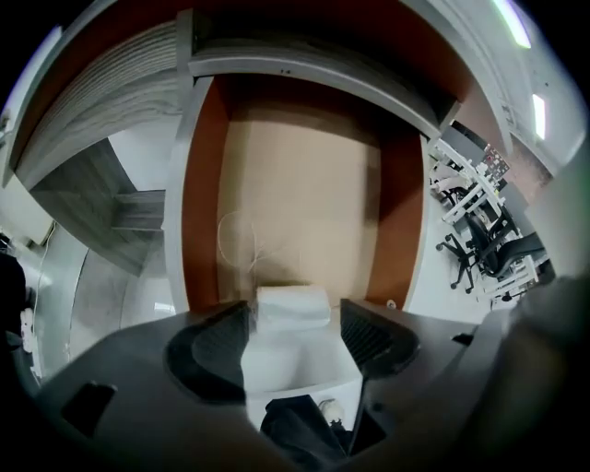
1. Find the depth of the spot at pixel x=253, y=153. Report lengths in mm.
120 mm
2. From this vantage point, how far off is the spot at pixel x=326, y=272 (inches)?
5.7 in
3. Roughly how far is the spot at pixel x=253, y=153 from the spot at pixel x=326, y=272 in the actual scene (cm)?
14.2 cm
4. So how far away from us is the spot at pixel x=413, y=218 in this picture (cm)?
10.5 cm
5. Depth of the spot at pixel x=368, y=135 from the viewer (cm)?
13.3 cm
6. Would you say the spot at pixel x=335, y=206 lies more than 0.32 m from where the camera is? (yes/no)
no
